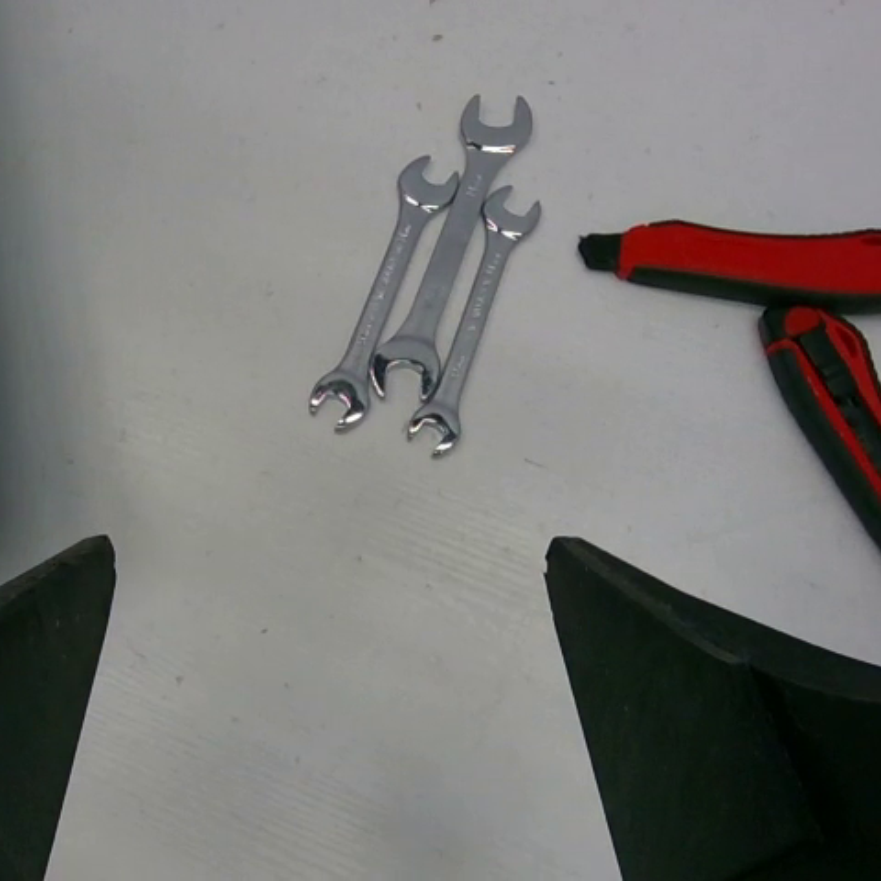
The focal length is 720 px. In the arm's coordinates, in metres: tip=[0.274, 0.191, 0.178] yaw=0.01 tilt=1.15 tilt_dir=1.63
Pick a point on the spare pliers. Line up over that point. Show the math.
Spare pliers: pixel (758, 267)
Going straight down, the gripper lands at: (377, 619)
Offset right in the picture ≈ 0.187 m
Offset up in the picture ≈ 0.156 m
Picture right, in the arm's axes = (cos(yaw), sin(yaw)) = (cos(0.01), sin(0.01)) = (1.000, 0.010)
Picture up, in the arm's axes = (-sin(yaw), cos(yaw)) = (-0.010, 1.000)
Move = offset right * picture right + offset up * picture up = 0.187 * (1.000, 0.010) + 0.156 * (-0.010, 1.000) = (0.185, 0.158) m
Target = tip + move = (0.274, 0.191) + (0.185, 0.158) = (0.459, 0.349) m
Length of the move = sqrt(0.185^2 + 0.158^2) = 0.243 m
Lined up before the move (within 0.02 m)? 0.243 >= 0.02, so no
